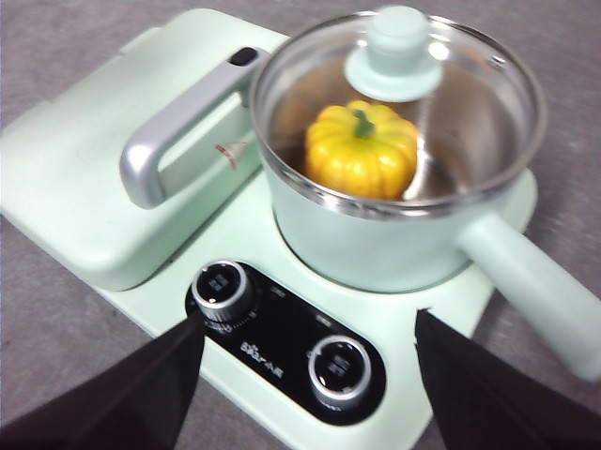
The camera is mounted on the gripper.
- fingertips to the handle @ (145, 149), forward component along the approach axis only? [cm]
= 14.9
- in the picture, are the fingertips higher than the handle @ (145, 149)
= no
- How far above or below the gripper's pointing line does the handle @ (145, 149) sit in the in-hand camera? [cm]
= 2.2 up
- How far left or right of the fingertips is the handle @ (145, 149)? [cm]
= 9.8 left
